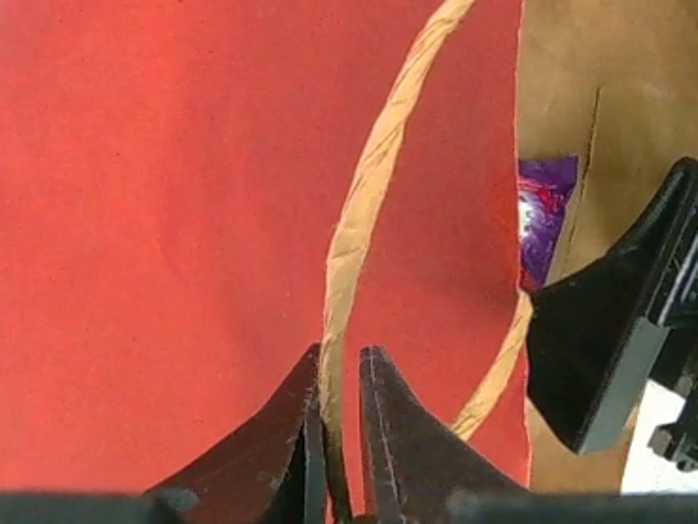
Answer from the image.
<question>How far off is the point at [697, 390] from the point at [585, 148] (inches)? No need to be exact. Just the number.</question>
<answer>6</answer>
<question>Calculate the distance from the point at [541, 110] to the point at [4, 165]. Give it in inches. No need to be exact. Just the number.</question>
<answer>9</answer>
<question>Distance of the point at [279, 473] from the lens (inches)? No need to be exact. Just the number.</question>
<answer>3</answer>
